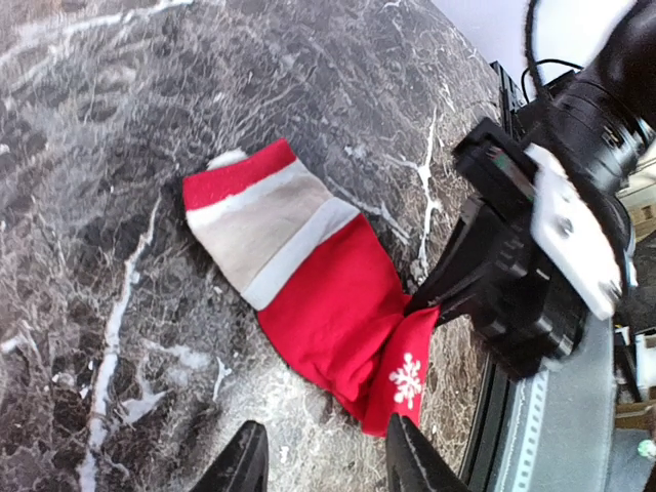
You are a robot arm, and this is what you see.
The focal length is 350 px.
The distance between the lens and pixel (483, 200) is 15 cm.
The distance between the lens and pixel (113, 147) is 13 cm.
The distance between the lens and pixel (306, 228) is 17 cm.
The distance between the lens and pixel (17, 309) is 10 cm.
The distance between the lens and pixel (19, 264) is 10 cm.
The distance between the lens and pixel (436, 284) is 17 cm.
